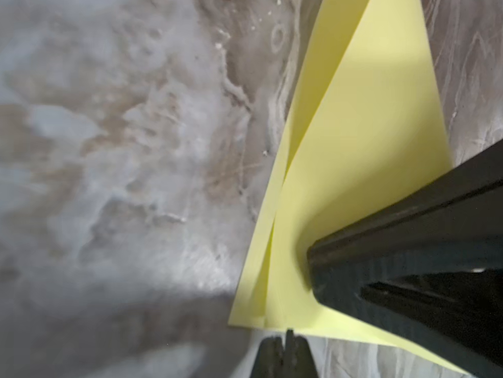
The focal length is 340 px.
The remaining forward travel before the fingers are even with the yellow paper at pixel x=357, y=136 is 1.7 inches.
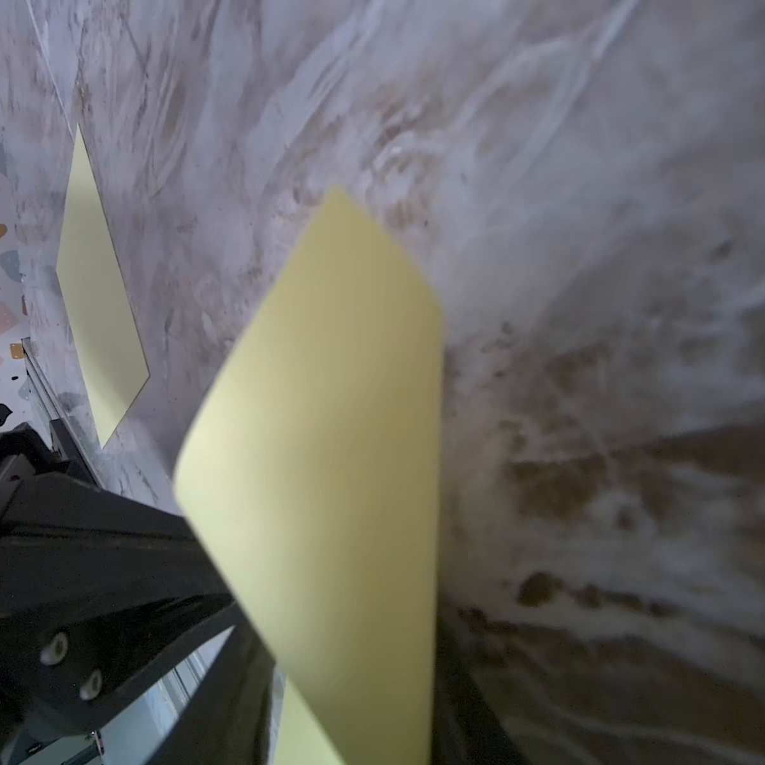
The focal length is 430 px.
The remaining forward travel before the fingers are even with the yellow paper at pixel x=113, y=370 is 6.9 inches.
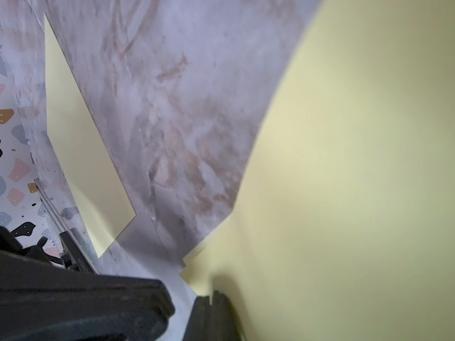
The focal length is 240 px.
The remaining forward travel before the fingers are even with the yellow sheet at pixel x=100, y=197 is 3.6 inches.
